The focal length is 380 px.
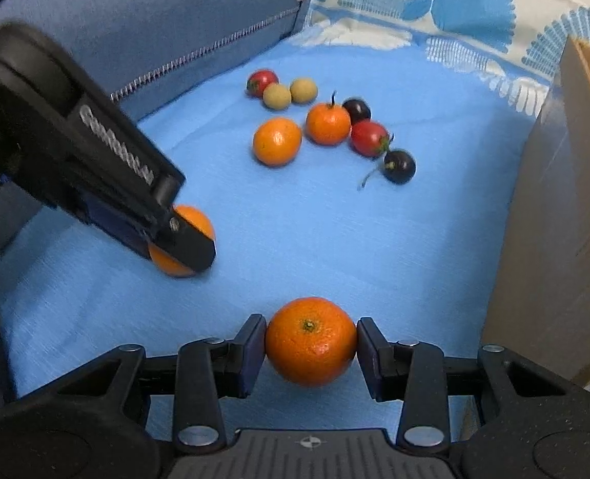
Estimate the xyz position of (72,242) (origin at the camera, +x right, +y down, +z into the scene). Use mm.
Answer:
(-155, 2, 233)

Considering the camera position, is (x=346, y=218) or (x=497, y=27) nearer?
(x=346, y=218)

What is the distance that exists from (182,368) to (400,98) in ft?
1.243

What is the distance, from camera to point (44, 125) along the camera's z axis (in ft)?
0.279

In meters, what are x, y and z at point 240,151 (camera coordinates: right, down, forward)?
(-0.045, -0.071, 0.306)

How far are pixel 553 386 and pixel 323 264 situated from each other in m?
0.175

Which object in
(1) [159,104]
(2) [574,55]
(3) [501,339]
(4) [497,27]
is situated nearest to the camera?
(3) [501,339]

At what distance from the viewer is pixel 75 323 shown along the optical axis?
0.634ft

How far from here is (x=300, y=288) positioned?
8.75 inches

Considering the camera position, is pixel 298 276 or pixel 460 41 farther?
pixel 460 41

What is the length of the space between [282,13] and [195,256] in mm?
454

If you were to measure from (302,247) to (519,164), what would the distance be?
0.243 m

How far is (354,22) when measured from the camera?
0.542 meters

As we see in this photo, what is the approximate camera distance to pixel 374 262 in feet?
0.782

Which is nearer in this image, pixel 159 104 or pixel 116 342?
pixel 116 342

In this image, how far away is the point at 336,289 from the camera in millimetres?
223

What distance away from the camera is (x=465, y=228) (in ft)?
0.864

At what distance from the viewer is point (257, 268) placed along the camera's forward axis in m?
0.231

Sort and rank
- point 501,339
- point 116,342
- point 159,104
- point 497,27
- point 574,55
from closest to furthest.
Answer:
point 501,339, point 116,342, point 574,55, point 159,104, point 497,27

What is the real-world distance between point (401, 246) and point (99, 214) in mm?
187

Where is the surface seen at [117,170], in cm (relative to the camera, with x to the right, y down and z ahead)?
(-5.4, -2.1, 10.6)

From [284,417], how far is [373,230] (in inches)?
5.50

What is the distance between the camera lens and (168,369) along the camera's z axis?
0.299ft
